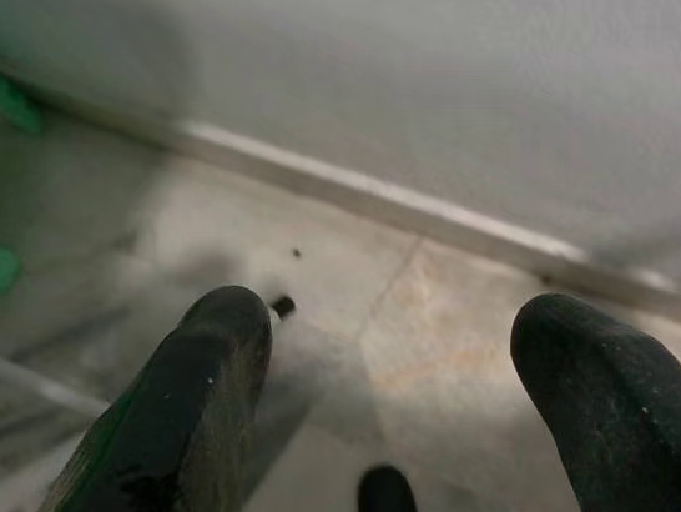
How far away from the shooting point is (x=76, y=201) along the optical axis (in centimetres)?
87.8

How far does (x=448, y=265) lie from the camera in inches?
27.57

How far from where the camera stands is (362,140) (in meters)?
0.555

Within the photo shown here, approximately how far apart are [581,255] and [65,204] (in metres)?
0.814

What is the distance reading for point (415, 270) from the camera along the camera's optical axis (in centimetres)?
70.3

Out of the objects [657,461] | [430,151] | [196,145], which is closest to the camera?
[657,461]

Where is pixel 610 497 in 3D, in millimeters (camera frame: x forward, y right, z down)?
(68, 38, 34)

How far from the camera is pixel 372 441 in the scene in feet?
2.080

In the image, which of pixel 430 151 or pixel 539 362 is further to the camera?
pixel 430 151

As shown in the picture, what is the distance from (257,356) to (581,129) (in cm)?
38.3

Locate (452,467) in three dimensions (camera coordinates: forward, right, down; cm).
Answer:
(61.4, 13.8, 26.2)

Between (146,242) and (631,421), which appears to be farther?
(146,242)

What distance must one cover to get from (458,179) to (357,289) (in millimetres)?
226

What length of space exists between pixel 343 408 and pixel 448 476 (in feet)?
0.504

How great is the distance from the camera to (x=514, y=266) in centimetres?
68.4

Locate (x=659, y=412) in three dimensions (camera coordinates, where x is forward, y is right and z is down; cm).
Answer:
(6.0, 3.9, 1.9)

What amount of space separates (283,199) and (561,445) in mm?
712

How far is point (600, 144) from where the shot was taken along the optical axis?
40.0 centimetres

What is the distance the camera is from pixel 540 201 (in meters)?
0.523

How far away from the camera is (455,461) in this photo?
61.6 cm

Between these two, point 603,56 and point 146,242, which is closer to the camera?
point 603,56

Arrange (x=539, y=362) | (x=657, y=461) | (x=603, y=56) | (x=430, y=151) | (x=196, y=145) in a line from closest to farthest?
(x=657, y=461) < (x=539, y=362) < (x=603, y=56) < (x=430, y=151) < (x=196, y=145)
